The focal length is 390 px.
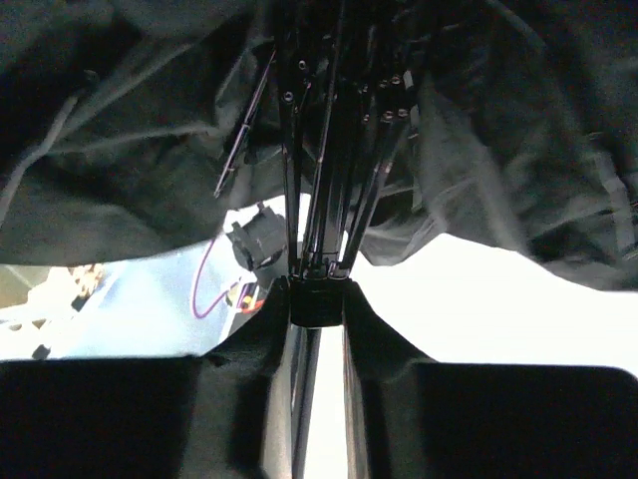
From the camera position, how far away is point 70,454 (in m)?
0.030

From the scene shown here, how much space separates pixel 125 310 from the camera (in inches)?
30.01

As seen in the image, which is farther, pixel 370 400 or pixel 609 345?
pixel 609 345

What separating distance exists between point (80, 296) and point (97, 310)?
0.195ft

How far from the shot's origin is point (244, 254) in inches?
22.87

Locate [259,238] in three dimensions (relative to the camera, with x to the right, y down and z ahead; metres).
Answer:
(-0.094, -0.006, 0.577)

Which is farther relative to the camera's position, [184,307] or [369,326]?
[184,307]

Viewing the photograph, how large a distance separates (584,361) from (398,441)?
19.14 inches

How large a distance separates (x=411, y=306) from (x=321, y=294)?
1.464ft

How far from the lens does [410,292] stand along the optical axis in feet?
1.883

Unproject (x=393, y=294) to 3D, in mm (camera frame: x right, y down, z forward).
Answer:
(104, 78, 582)

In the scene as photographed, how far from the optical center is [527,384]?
0.033 metres

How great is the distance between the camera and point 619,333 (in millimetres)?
433

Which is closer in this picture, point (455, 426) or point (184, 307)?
point (455, 426)

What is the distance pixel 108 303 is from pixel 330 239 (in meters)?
0.810

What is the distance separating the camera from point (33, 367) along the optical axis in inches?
1.36

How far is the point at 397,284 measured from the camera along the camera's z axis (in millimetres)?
594
